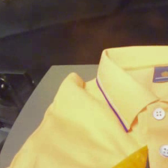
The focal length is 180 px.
Point 110,121 is how far from the camera? (Unit: meters) Roughly is fine.
Answer:
0.16
How far off is point 82,72 from whoever took this picture? (Unit: meters) Roughly is fine.
Answer:
0.27
How much more remote from the camera is point 36,63 than point 126,38? (Unit: meters) Roughly is fine.
Answer:
0.19
